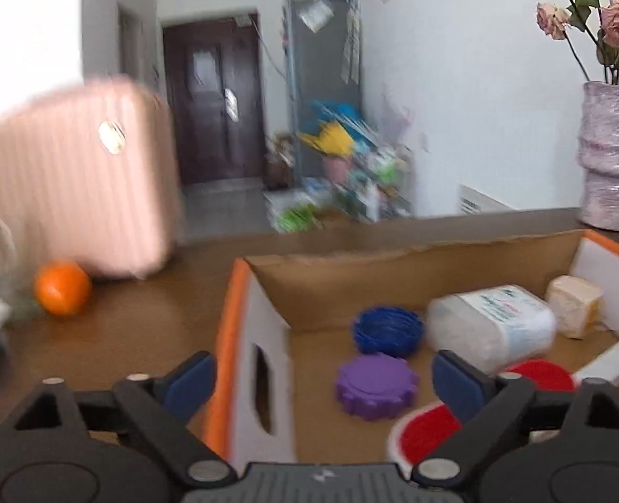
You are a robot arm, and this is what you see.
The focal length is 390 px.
distance camera to the white bar at column 615, row 361: 210 mm
the cream block at column 574, row 304 distance to camera: 269 mm
sensor-to-purple gear-shaped lid at column 376, row 387 distance: 234 mm
more distant: the blue gear-shaped lid at column 387, row 332 or the pink suitcase at column 65, row 181: the pink suitcase
the white plastic tub at column 491, row 324 vs pixel column 427, row 59 nearer camera: the white plastic tub at column 491, row 324
the open cardboard box at column 244, row 329 depth estimate: 228 mm
camera-nearest of the red-and-white round dish at column 426, row 432 and pixel column 135, row 240: the red-and-white round dish at column 426, row 432
lens-to-pixel column 185, row 121 distance: 4431 mm
